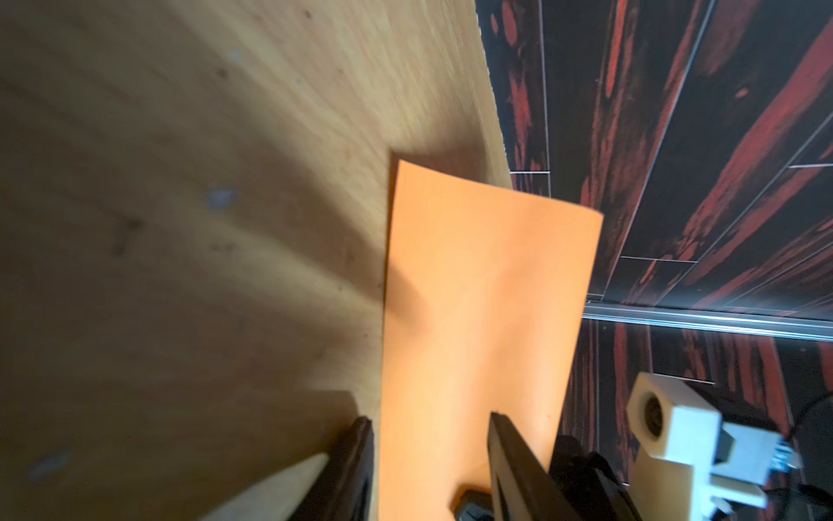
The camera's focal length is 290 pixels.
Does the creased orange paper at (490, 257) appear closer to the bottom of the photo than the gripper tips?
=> No.
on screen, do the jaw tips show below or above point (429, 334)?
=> Below.
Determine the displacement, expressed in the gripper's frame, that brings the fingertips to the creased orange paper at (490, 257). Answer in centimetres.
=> Right 2.4 cm; up 4.0 cm; forward 3.8 cm.
